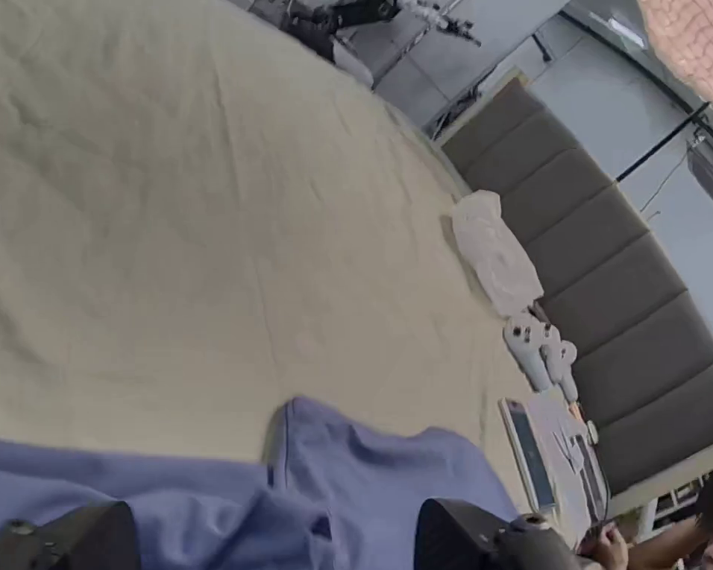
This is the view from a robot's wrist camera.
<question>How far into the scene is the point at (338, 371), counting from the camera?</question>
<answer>Somewhere near 0.310 m.</answer>
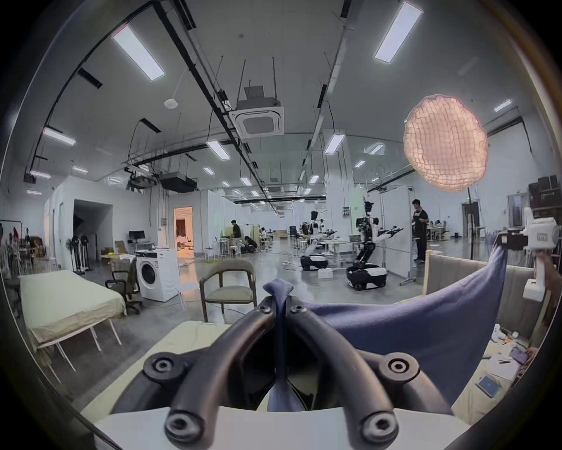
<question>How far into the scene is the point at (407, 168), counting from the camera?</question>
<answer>Somewhere near 6.691 m.</answer>
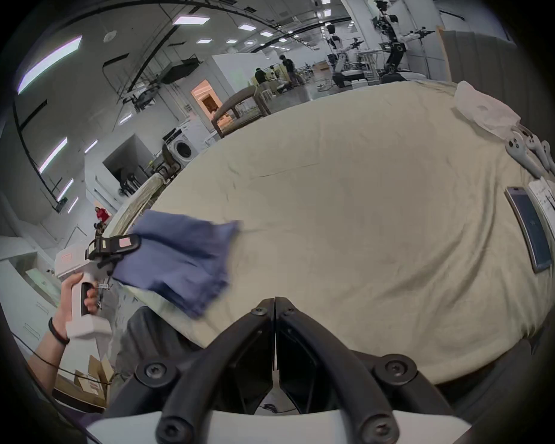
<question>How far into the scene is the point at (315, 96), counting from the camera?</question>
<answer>Somewhere near 3.158 m.</answer>
